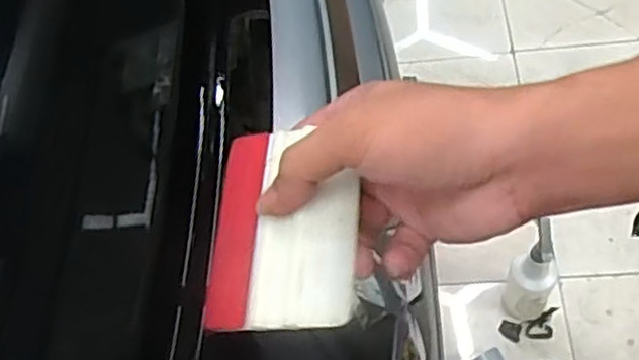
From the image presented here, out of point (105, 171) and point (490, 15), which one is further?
point (490, 15)

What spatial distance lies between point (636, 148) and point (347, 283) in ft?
0.43

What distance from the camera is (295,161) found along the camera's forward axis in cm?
30.2

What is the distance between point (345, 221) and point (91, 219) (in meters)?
0.95

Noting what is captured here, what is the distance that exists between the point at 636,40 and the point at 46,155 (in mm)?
1442

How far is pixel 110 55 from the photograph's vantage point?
1.13m

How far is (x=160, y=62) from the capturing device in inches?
45.81

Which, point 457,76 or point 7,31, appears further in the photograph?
point 457,76

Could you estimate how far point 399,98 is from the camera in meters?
0.29

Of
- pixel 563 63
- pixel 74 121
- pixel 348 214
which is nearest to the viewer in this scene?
pixel 348 214

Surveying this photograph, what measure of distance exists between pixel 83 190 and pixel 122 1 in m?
0.33

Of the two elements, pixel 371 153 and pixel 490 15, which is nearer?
pixel 371 153

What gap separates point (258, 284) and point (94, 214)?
3.062 ft

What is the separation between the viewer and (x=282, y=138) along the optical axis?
349 mm

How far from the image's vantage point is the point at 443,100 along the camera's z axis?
284 mm

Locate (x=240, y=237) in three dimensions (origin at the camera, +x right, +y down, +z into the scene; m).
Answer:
(-0.038, 0.027, 0.329)

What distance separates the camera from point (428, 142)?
0.906 ft

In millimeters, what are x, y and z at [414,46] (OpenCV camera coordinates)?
(243, -344, 1754)

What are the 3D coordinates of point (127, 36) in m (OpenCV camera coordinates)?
(-0.323, -0.241, 1.153)

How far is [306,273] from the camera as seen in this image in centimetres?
30.7

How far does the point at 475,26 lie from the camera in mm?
1809

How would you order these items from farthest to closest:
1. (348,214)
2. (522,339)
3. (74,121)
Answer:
(522,339) > (74,121) > (348,214)

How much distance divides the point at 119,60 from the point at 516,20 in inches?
43.43
